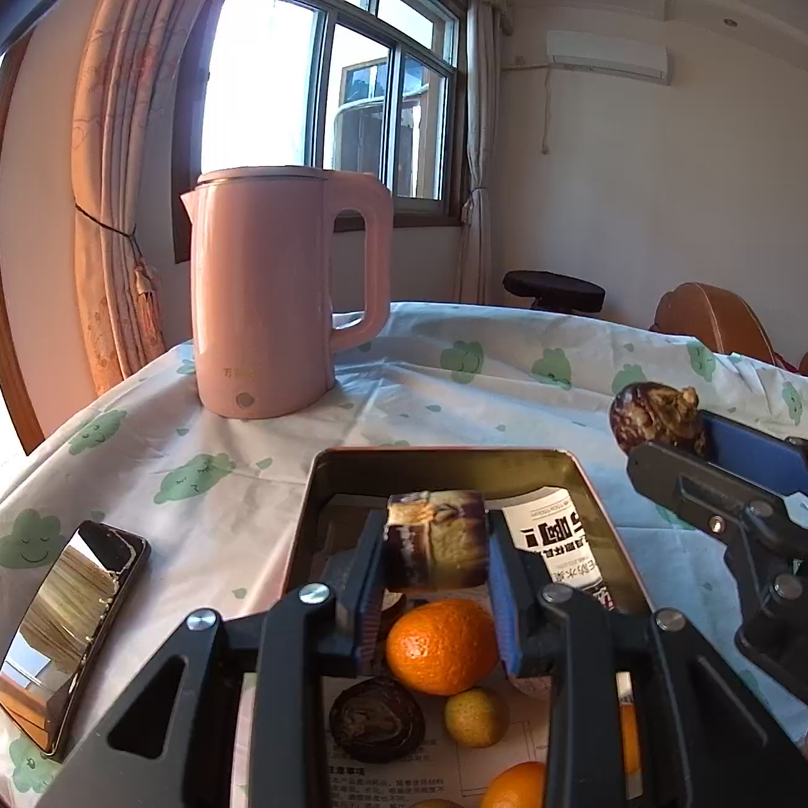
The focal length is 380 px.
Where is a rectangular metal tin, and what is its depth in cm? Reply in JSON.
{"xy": [440, 463], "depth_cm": 21.8}
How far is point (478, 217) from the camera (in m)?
2.045
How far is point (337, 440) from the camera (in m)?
0.290
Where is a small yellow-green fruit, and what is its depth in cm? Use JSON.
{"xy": [475, 716], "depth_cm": 10.8}
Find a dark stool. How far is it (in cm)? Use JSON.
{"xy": [554, 290], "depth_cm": 186.3}
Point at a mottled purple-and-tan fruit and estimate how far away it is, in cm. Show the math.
Location: (436, 547)
Endpoints: (387, 542), (487, 540)
Span in the image = sqrt((487 - 387)^2 + (542 - 540)^2) = 100 px
Actual span ≈ 2.8 cm
Distance from the camera = focal length * actual span / span in the image = 380 * 2.8 / 100 = 10.6 cm
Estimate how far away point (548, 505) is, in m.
0.226
